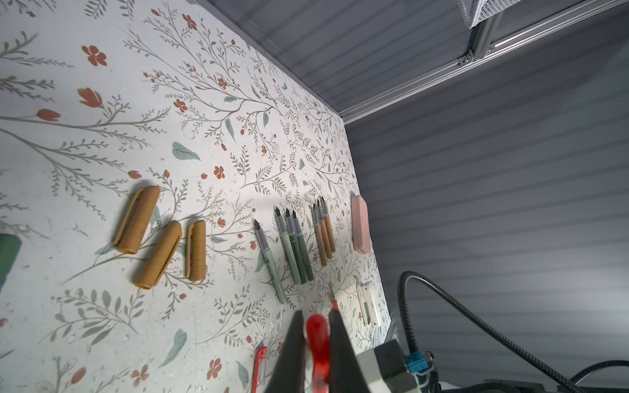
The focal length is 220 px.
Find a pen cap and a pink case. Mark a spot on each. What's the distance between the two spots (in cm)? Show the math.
Pen cap: at (132, 230), depth ≈ 17.8 cm
Pink case: at (359, 205), depth ≈ 67.3 cm
Difference in the image plane ≈ 28.4 cm
Depth difference = 67.3 − 17.8 = 49.5 cm
Total distance = √(difference in the image plane² + depth difference²) = √(28.4² + 49.5²) = 57.1 cm
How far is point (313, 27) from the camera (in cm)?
45.5
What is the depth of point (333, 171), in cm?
62.2
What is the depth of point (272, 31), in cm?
44.6
